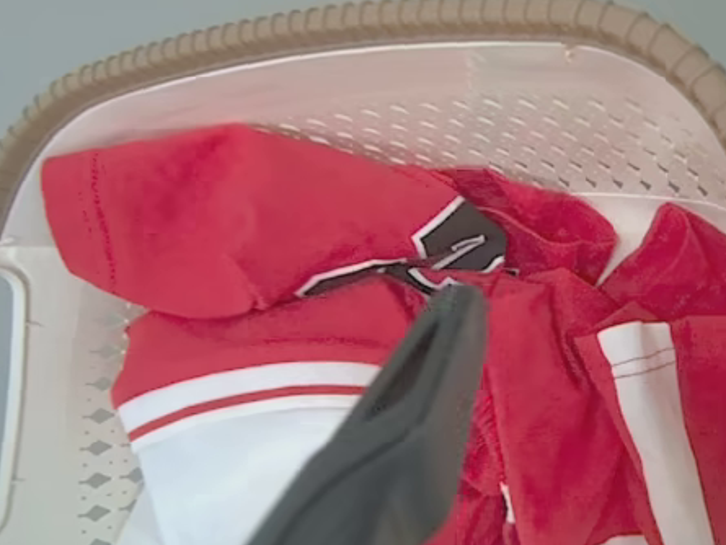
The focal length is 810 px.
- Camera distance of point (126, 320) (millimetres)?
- About 346 mm.
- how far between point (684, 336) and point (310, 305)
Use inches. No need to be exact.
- About 5 in.
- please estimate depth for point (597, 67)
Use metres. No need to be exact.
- About 0.20 m.
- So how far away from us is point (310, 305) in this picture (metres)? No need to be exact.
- About 0.30 m.
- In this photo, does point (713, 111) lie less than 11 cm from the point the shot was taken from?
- No.
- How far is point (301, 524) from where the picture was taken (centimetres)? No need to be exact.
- About 8 cm.
